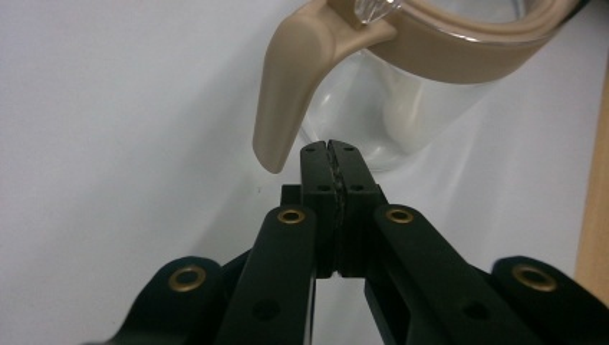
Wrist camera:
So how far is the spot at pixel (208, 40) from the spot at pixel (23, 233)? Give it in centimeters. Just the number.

12.8

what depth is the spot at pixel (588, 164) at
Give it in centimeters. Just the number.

19.6

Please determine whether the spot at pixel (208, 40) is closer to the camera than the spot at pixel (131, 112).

No.

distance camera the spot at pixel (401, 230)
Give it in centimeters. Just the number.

7.0

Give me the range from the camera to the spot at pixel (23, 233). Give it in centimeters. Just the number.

12.5

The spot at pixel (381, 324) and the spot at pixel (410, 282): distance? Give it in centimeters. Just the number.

2.3

